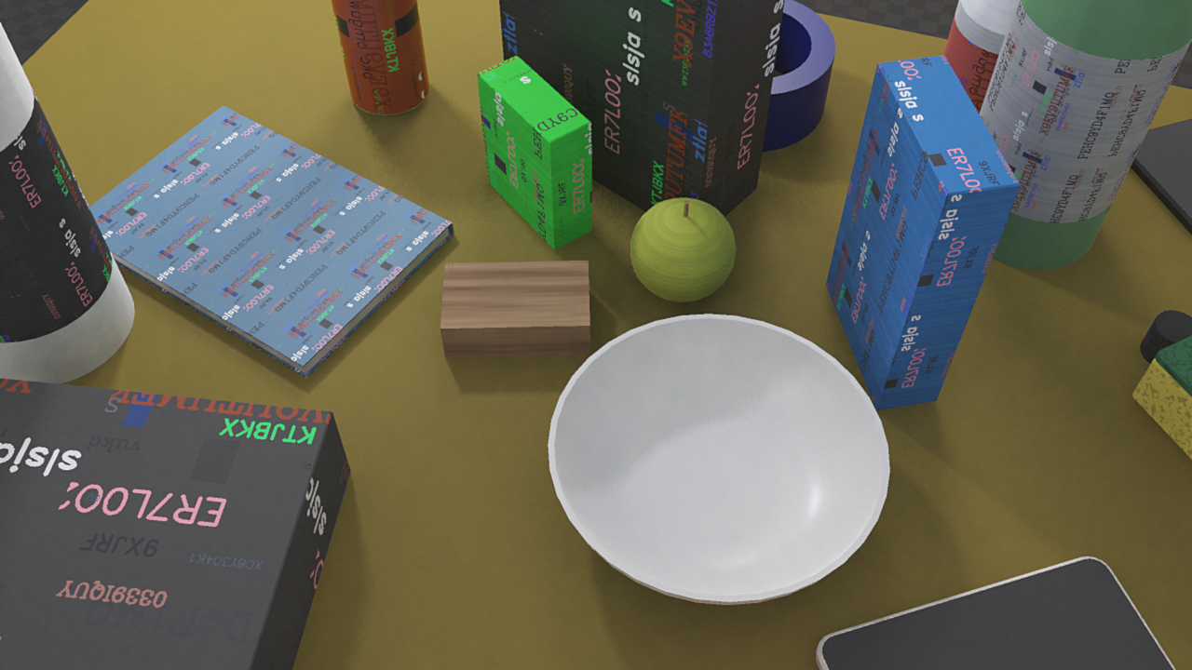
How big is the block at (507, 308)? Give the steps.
Physical size ≈ 8.1 cm
Edge pixels: (441, 310), (588, 307)
Apparent size = √((588 − 441)² + (310 − 307)²) = 147 px
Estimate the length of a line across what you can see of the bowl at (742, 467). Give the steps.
Physical size ≈ 16.5 cm
Edge pixels: (557, 402), (878, 516)
Apparent size = √((878 − 557)² + (516 − 402)²) = 341 px
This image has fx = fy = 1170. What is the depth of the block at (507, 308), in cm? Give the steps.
Distance = focal length × physical size ÷ apparent size = 1170 × 8.1 ÷ 147 = 64.5 cm
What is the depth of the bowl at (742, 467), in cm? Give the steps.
Distance = focal length × physical size ÷ apparent size = 1170 × 16.5 ÷ 341 = 56.6 cm
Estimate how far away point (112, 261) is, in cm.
64.9
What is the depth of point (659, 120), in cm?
66.3
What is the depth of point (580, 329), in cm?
64.0
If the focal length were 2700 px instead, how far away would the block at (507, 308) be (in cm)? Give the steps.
Distance = focal length × physical size ÷ apparent size = 2700 × 8.1 ÷ 147 = 148.8 cm
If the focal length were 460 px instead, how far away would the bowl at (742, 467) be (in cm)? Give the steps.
Distance = focal length × physical size ÷ apparent size = 460 × 16.5 ÷ 341 = 22.3 cm
